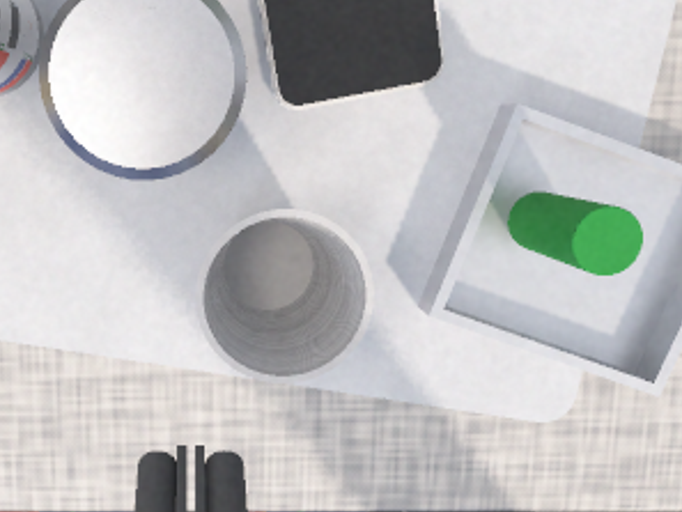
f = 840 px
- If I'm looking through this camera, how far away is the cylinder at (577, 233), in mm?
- Approximately 344 mm.
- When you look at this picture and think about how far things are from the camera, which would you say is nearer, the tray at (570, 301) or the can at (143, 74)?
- That's the can.
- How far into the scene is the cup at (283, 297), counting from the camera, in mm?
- I'd estimate 397 mm.
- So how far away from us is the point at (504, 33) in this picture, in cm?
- 39.9 cm from the camera.
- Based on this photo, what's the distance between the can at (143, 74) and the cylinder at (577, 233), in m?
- Somewhere around 0.180 m.
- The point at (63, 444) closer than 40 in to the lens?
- yes
